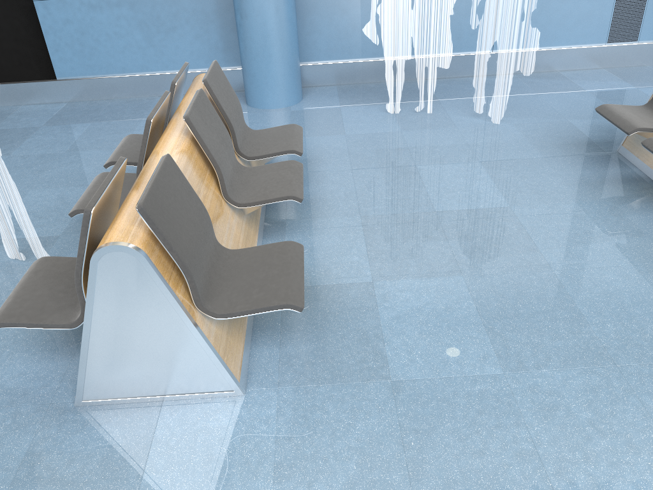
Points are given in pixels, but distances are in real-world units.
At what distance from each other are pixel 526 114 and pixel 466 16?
1.48 metres

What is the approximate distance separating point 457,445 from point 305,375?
0.72m

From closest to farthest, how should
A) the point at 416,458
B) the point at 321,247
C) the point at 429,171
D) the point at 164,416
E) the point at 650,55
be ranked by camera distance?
the point at 416,458 < the point at 164,416 < the point at 321,247 < the point at 429,171 < the point at 650,55

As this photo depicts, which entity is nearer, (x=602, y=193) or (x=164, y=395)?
(x=164, y=395)

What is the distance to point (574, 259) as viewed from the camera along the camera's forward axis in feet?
10.4

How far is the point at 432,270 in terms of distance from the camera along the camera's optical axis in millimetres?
3141

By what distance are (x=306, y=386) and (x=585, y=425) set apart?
1.13 metres

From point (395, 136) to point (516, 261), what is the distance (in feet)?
6.63

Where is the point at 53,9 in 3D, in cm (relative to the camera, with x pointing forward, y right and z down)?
(575, -277, -239)

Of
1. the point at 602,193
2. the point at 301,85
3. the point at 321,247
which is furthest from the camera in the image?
the point at 301,85

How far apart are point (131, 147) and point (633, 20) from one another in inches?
225

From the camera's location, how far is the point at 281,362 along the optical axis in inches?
102

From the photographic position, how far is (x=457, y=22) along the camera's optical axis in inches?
235

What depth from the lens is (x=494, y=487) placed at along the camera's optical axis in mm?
1996

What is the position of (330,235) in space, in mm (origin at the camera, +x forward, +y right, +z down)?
(3524, 22, -62)

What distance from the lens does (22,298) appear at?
2.41m

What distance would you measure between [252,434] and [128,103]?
4.83 meters

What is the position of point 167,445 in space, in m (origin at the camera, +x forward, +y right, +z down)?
(2.22, -0.63, 0.79)

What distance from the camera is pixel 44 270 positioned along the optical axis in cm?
259

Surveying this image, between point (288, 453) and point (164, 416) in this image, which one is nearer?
point (288, 453)

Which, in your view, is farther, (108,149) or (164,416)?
(108,149)

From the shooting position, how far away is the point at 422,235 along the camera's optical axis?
11.4 feet

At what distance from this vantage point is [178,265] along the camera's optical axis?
217 centimetres
